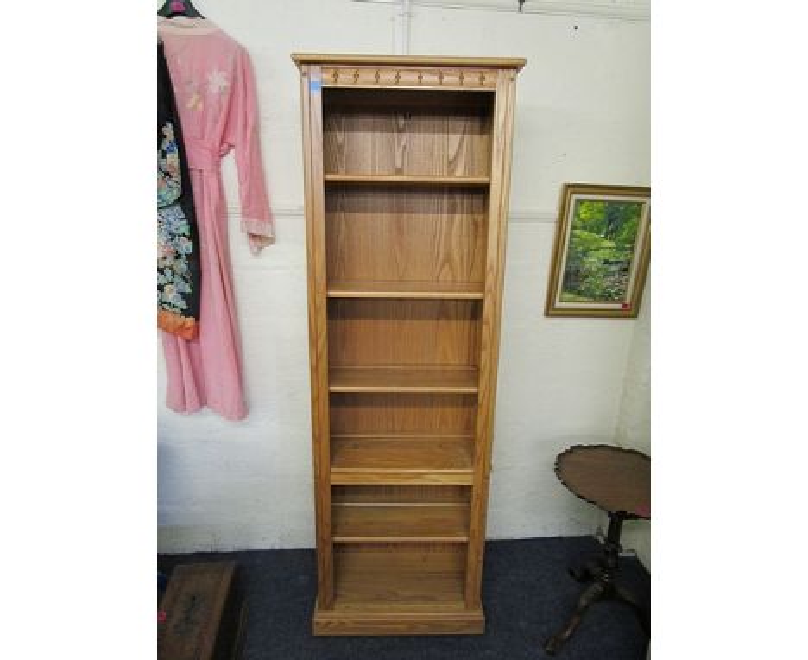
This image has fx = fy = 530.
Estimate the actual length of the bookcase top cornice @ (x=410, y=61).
Approximately 0.64 m
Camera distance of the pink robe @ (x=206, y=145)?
Approximately 1.78 m
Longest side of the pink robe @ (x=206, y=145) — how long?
Approximately 1.32 m
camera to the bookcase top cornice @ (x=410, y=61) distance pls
Approximately 1.46 m
